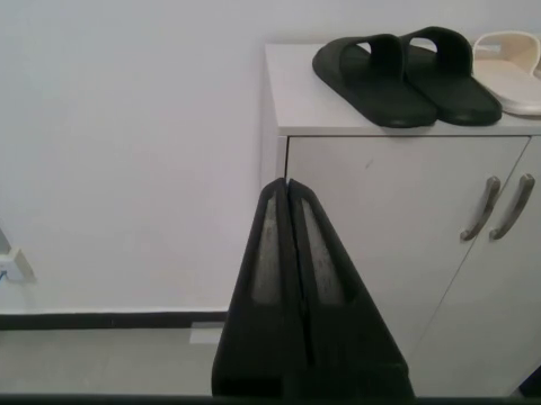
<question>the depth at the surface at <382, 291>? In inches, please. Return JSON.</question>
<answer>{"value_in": 19}</answer>
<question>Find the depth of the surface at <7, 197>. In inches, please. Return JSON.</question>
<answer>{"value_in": 25}</answer>
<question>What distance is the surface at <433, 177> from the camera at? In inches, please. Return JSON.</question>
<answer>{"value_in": 14}</answer>
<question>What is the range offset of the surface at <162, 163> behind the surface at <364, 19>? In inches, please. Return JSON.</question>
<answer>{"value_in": 4}</answer>
